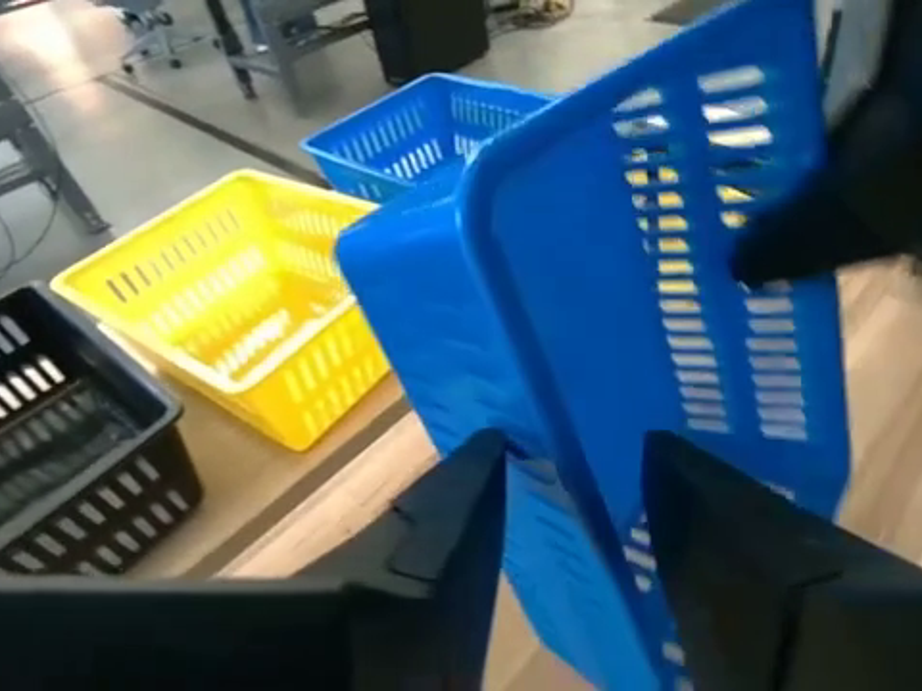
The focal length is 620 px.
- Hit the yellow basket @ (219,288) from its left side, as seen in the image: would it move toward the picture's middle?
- yes
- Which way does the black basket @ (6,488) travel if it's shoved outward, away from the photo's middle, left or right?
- left
